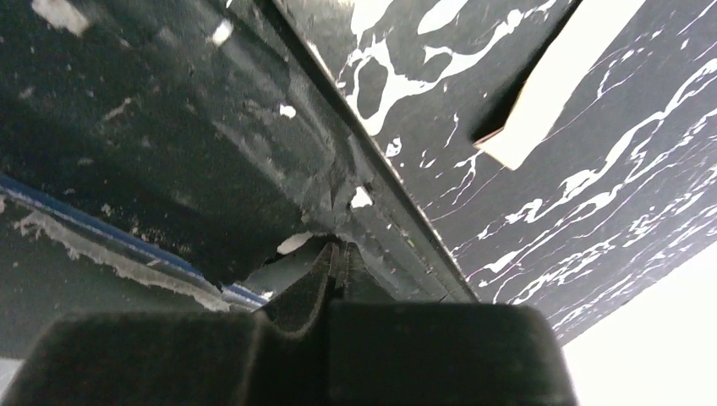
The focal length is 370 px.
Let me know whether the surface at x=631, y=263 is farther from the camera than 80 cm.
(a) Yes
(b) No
b

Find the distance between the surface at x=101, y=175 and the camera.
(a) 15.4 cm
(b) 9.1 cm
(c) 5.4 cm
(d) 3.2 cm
b

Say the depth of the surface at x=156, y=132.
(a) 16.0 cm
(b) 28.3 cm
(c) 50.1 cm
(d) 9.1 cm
d

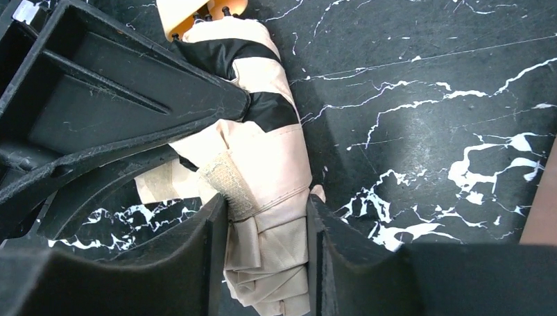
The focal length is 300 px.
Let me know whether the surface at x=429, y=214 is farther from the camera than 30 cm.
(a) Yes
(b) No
b

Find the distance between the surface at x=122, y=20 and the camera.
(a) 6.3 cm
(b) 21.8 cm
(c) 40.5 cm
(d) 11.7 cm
b

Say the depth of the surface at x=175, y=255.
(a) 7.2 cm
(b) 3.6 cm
a

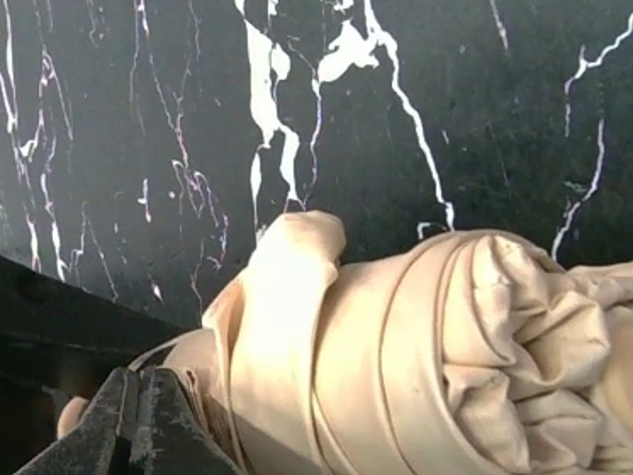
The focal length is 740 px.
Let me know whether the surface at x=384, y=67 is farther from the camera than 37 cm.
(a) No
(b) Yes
a

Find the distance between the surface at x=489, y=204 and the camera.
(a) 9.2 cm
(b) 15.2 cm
b

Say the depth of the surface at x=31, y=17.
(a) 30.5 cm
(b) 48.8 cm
a

